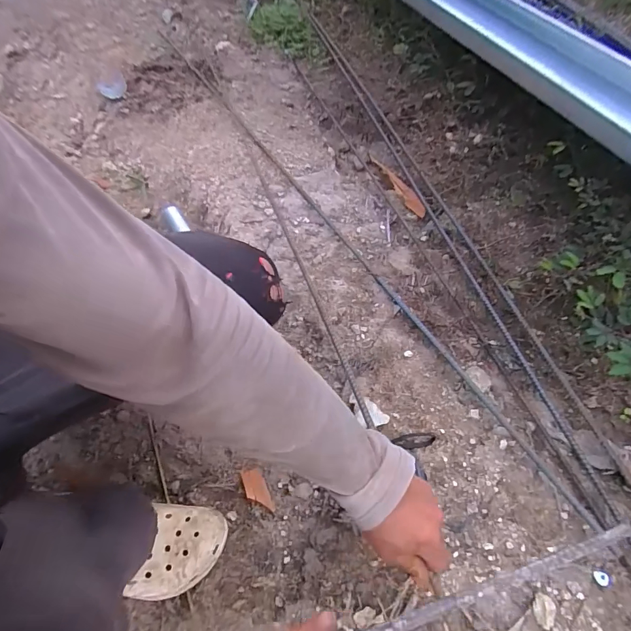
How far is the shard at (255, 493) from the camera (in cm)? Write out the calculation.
Edge pixels: (254, 467), (270, 512)
True span ≈ 7.0 cm
Span in the image = √((270 - 254)² + (512 - 467)²) = 48 px
Focal length ≈ 400 px
Depth = focal length · true span / span in the image = 400 · 7.0 / 48 = 58.3 cm
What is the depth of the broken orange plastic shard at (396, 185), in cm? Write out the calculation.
Edge pixels: (371, 155), (419, 219)
True span ≈ 19.7 cm
Span in the image = √((419 - 371)² + (219 - 155)²) = 80 px
Depth = focal length · true span / span in the image = 400 · 19.7 / 80 = 98.5 cm
